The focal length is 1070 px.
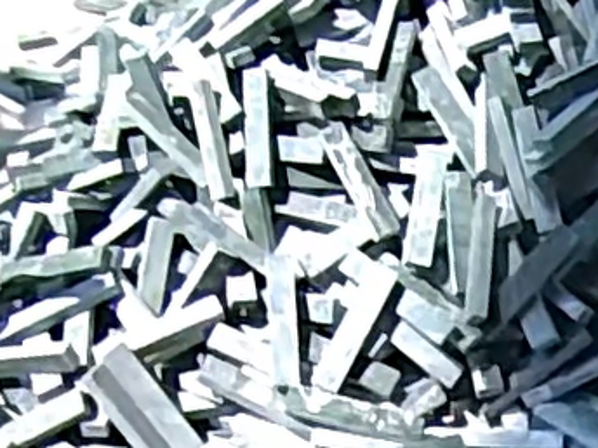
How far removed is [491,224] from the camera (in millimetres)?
495

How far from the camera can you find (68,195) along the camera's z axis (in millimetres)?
553

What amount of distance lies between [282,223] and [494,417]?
0.138m

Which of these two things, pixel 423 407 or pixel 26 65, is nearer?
pixel 423 407

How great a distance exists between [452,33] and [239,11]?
11.2 cm

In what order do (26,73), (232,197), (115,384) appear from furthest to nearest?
(26,73)
(232,197)
(115,384)

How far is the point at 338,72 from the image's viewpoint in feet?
1.750

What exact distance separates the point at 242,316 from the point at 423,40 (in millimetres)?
167

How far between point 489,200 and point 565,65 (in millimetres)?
79

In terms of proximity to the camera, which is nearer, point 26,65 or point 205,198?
point 205,198

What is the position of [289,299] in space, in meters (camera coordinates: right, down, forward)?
(-0.004, 0.035, 0.493)

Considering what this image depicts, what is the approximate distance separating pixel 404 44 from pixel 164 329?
0.183 metres

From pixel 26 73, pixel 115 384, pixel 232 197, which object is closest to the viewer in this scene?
pixel 115 384

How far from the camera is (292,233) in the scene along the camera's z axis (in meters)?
0.518

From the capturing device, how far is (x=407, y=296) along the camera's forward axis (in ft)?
1.604

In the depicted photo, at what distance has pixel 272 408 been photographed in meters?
0.478

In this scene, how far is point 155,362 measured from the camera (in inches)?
19.43

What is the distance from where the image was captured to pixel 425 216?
505mm

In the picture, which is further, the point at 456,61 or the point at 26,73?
the point at 26,73

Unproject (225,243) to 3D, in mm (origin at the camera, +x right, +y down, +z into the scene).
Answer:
(-34, 9, 498)

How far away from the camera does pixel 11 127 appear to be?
26.63 inches

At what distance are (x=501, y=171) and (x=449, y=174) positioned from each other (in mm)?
25

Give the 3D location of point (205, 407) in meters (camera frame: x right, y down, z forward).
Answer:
(-0.043, 0.085, 0.495)
